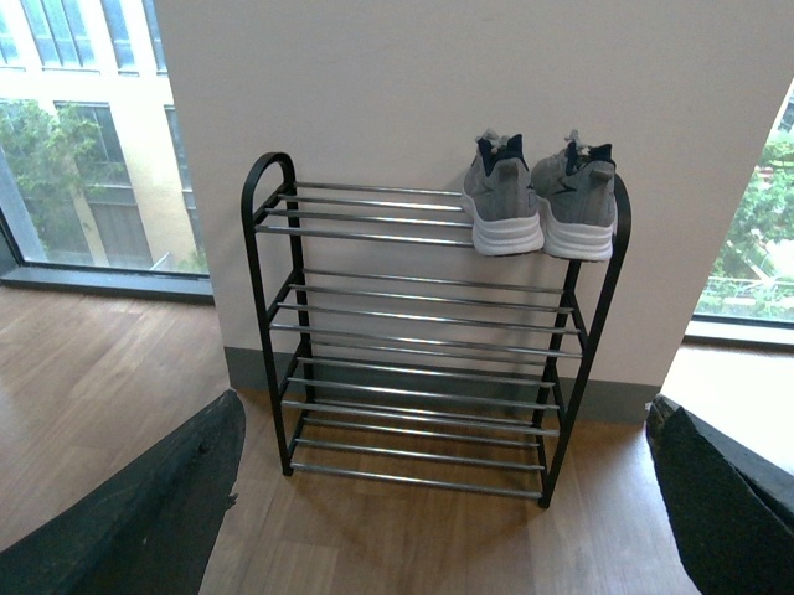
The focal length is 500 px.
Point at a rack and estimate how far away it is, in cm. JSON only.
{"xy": [503, 420], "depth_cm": 96.5}
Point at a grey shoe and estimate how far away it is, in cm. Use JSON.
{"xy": [500, 198], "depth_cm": 56.0}
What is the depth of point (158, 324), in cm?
130.6
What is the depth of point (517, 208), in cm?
56.0
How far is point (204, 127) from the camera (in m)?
0.78
